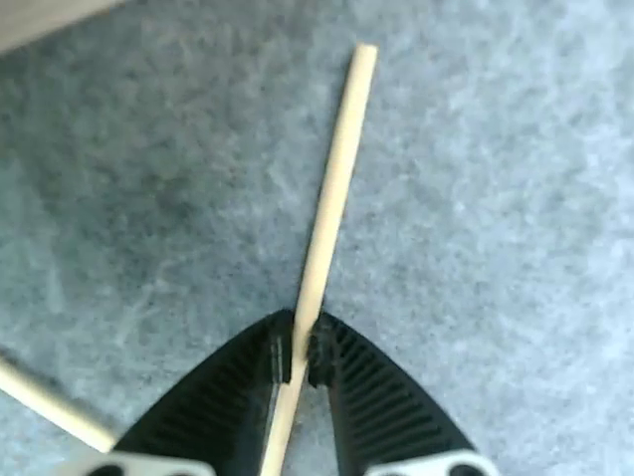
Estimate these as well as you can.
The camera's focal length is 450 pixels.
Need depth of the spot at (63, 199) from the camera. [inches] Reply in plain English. From the lens, the spot at (63, 199) is about 4.9 inches away.
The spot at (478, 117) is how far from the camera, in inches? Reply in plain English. The spot at (478, 117) is at a depth of 4.5 inches.
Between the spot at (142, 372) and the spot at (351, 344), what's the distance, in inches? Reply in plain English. From the spot at (142, 372) to the spot at (351, 344) it is 3.1 inches.
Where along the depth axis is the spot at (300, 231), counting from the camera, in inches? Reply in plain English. The spot at (300, 231) sits 5.2 inches from the camera.
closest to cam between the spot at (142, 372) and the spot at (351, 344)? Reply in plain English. Of the spot at (142, 372) and the spot at (351, 344), nearest the camera position is the spot at (351, 344).
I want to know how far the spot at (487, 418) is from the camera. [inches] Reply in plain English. The spot at (487, 418) has a depth from the camera of 5.9 inches.
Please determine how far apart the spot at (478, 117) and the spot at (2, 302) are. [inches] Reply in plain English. The vector from the spot at (478, 117) to the spot at (2, 302) has a length of 5.7 inches.
